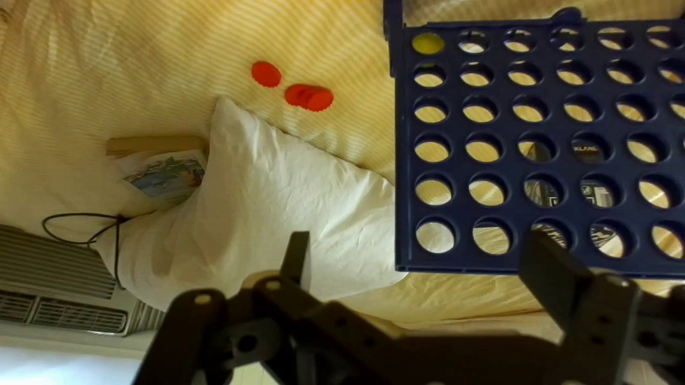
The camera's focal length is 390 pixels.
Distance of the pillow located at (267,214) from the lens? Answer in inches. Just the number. 18.9
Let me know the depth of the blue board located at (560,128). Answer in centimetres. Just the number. 26.8
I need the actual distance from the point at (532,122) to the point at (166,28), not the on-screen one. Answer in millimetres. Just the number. 331
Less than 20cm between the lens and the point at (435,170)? No
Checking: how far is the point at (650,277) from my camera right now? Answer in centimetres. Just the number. 22.8
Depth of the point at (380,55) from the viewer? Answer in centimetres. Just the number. 39.2
